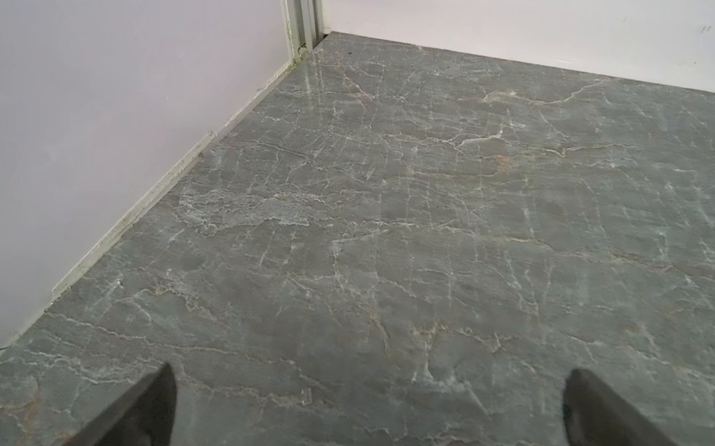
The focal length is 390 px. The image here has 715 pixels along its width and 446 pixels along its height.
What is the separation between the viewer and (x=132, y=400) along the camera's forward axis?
83 millimetres

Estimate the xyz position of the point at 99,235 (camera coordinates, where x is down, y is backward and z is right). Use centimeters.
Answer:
(0.7, -30.4, -19.8)

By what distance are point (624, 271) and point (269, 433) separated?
0.677 feet

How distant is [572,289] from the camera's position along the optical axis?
0.223 metres

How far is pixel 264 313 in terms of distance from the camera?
0.726 ft

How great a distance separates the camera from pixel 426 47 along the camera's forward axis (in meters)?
0.407

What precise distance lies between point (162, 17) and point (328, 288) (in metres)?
0.243

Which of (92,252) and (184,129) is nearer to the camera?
(92,252)

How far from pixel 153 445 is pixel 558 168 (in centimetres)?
28.3

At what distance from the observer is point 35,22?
0.222 m

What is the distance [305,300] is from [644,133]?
290mm

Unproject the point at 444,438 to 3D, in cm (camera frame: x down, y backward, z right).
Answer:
(8.6, -18.1, 3.8)

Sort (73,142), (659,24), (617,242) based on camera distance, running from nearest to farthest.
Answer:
(617,242), (73,142), (659,24)

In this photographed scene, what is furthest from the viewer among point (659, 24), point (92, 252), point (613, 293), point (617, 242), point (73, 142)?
point (659, 24)

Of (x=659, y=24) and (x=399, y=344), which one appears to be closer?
(x=399, y=344)

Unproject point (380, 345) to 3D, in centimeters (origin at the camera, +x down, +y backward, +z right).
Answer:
(5.7, -20.7, 1.2)

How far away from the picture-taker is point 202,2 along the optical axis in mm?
326

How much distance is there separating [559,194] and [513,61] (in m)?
0.178

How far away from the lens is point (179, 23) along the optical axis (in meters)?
0.311

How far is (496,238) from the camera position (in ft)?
0.809

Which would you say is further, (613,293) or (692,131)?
(692,131)

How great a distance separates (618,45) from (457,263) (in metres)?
0.290

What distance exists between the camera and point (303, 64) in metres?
0.392
